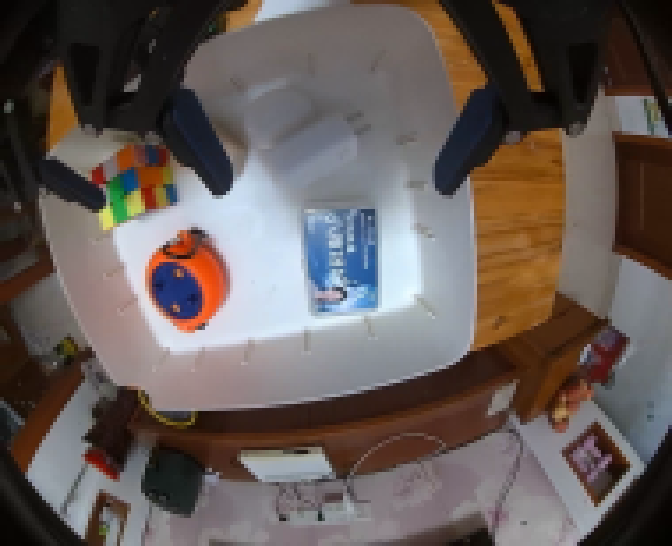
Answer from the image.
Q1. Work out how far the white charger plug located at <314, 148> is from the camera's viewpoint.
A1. 156 millimetres

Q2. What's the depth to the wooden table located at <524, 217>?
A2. 222 millimetres

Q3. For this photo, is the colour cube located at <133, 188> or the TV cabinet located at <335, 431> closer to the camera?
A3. the colour cube

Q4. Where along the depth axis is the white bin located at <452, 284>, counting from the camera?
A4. 168 millimetres

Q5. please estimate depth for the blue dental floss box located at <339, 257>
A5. 185 millimetres

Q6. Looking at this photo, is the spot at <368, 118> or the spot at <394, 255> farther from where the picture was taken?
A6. the spot at <394, 255>

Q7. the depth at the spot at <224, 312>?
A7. 229 millimetres

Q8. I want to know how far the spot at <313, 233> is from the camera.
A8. 178 millimetres

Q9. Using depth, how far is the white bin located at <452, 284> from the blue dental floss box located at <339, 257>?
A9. 84 millimetres

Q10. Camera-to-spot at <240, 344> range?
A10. 236 millimetres

